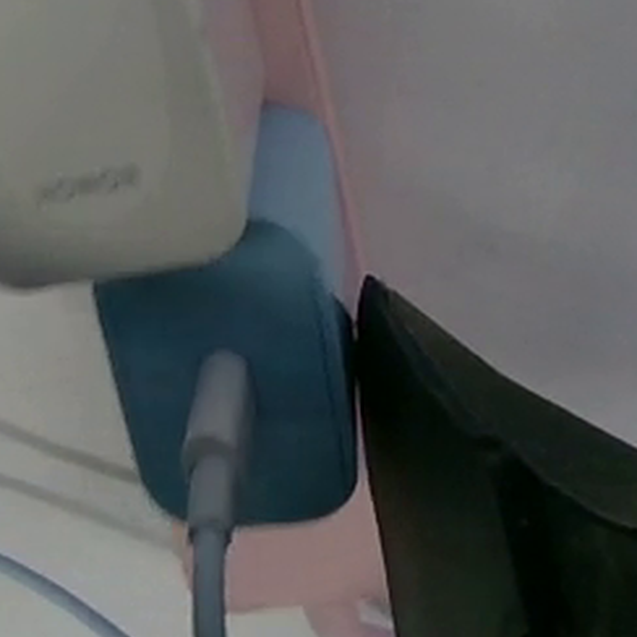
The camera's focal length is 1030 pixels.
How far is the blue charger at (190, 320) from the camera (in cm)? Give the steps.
Physical span ~ 2.8 cm
Edges: (103, 328), (342, 308)
Span in the image = sqrt((342 - 103)**2 + (328 - 308)**2) = 240 px
Depth = focal length * physical span / span in the image = 1030 * 2.8 / 240 = 12.0 cm
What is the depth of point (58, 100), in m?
0.095
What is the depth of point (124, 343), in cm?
11.8
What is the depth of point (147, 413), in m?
0.122
